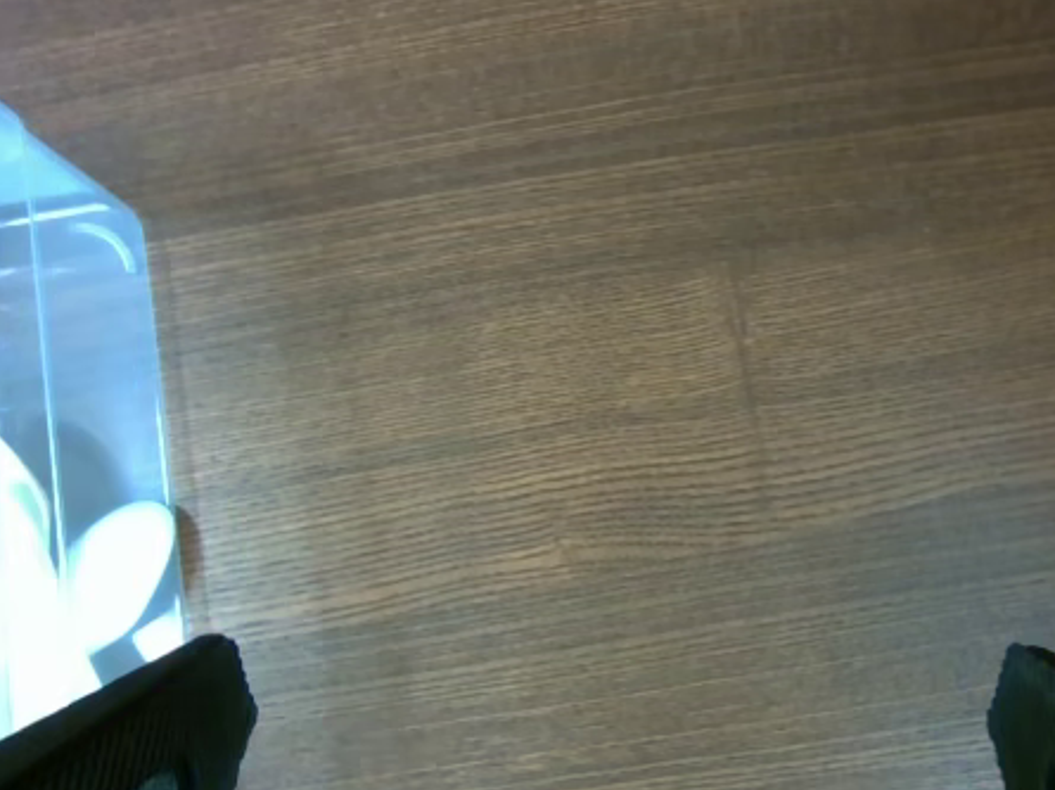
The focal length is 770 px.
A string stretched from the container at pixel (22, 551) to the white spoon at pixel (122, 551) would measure 2.7 cm.
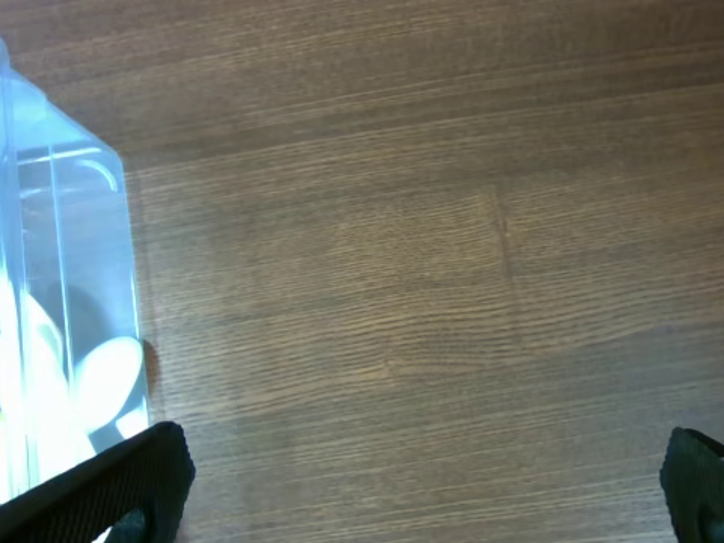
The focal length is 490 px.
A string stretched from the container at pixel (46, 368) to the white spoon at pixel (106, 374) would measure 2.6 cm.
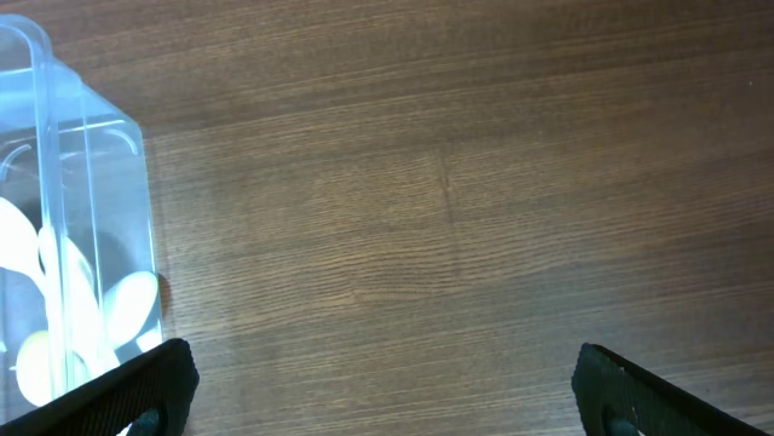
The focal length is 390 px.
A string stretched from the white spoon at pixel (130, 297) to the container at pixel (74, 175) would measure 10.3 cm.
